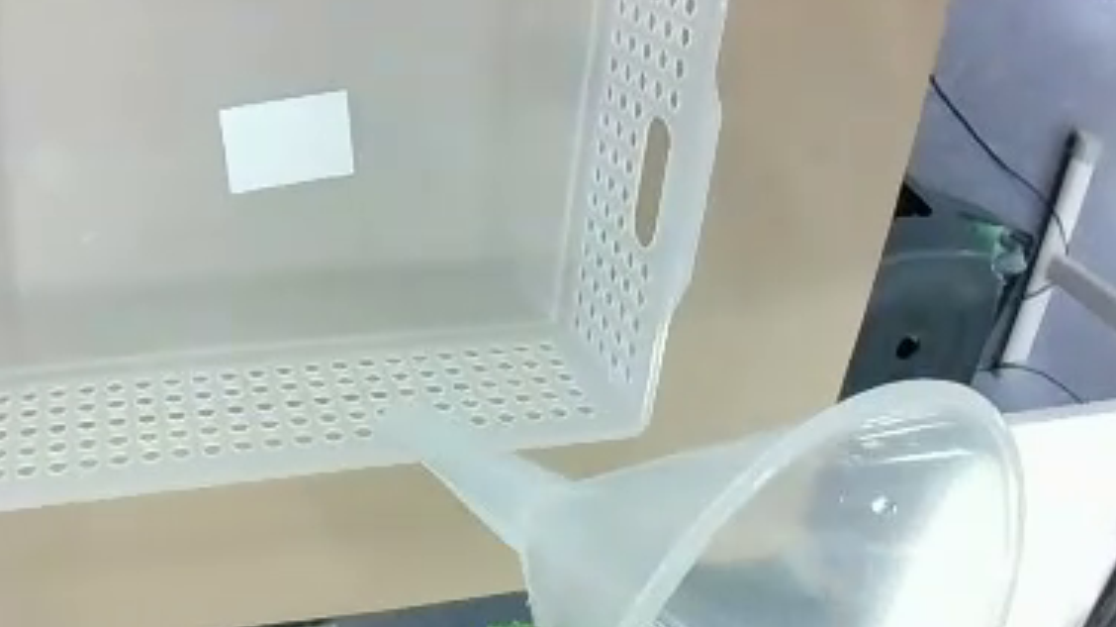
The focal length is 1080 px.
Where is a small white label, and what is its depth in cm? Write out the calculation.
Location: (283, 141)
Opposite edges: (226, 150), (350, 133)
Size in pixels = √((350 − 226)² + (150 − 133)²) = 125 px
Physical size ≈ 4.9 cm
Depth = focal length × physical size ÷ size in pixels = 1080 × 4.9 ÷ 125 = 42.3 cm
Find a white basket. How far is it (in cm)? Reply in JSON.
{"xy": [164, 260], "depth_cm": 41.5}
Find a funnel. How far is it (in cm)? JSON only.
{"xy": [790, 592], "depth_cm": 18.1}
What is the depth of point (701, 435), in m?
0.574
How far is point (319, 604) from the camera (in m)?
0.546
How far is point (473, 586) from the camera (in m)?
0.574
